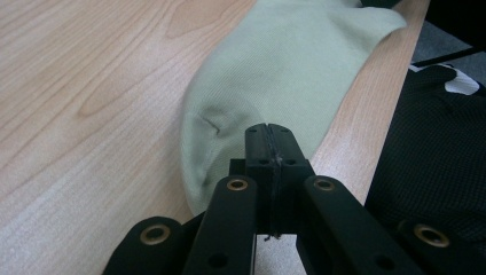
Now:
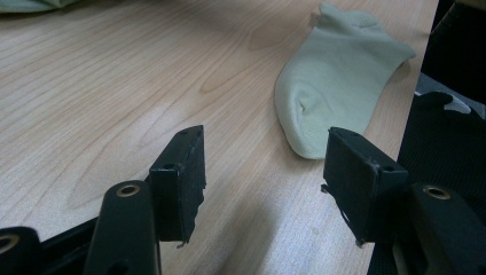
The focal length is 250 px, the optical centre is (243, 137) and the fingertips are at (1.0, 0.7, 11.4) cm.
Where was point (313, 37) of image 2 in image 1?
[257, 7]
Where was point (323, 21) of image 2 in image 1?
out of view
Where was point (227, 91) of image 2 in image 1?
[121, 110]
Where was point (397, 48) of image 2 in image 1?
[380, 17]
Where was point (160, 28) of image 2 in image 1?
[29, 15]
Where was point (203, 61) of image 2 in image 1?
[90, 64]
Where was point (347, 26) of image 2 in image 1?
out of view
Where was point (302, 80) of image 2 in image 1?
[213, 88]
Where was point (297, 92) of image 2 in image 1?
[200, 110]
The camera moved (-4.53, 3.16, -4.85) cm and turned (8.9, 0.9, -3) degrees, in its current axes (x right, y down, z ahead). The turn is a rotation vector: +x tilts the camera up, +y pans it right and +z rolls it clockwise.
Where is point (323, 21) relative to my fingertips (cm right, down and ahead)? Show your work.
In image 1: out of view, so can't triangulate
Depth ~ 21.8 cm
Right of the camera ~ 7.1 cm
Down from the camera ~ -10.3 cm
Offset = (right, down, depth) - fingertips = (7.1, -10.3, 21.8) - (1.0, 0.7, 11.4) = (6.1, -11.0, 10.4) cm
If I closed now, would that point be between the fingertips? no
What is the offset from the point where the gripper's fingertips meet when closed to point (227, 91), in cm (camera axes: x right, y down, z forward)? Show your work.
In image 1: (121, 110)
Lens distortion: small
Corrected for the turn = (121, 110) rotated by (-8.9, -0.9, 3) degrees = (117, 142)
Parallax in x = 117 - 227 = -110 px
Pixels from centre = 117 - 243 = -126 px
Depth = (focal length * move right - pixels from centre * move ahead) / parallax = (250 * (-4.53) - (-126) * (-4.85)) / (-110) = (-1132.5 - 611.1) / (-110) = -1743.6 / (-110) = 15.9 cm
Right of the camera = (x - centre x) * depth / focal length = (227 - 243) * 15.9 / 250 = -1.0 cm
Down from the camera = (y - centre y) * depth / focal length = (91 - 137) * 15.9 / 250 = -2.9 cm
Offset = (right, down, depth) - fingertips = (-1.0, -2.9, 15.9) - (1.0, 0.7, 11.4) = (-2.0, -3.6, 4.5) cm
If I closed now, would that point be between the fingertips? no
